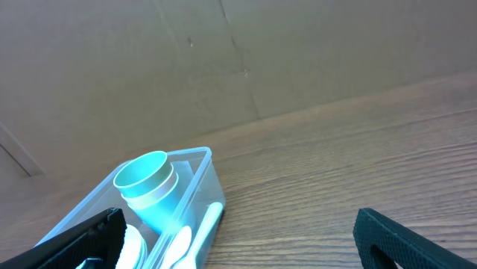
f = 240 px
1. What distance is the container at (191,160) from the robot's fingertips?
29 cm.
